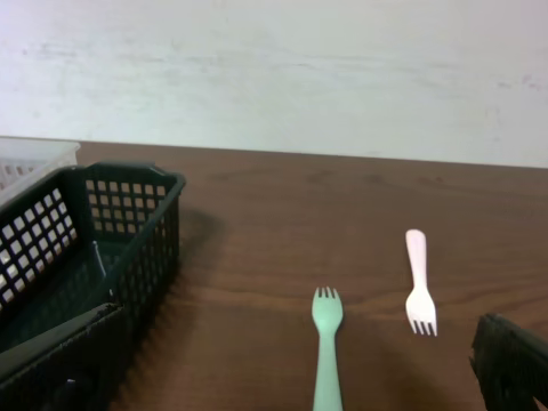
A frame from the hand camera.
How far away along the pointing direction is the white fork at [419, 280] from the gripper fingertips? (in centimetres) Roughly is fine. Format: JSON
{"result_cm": 22}
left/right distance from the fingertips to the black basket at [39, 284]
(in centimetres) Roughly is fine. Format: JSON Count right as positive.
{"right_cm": -23}
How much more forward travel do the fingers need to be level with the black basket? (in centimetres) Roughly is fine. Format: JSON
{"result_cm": 19}
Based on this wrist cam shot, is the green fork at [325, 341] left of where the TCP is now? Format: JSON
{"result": false}
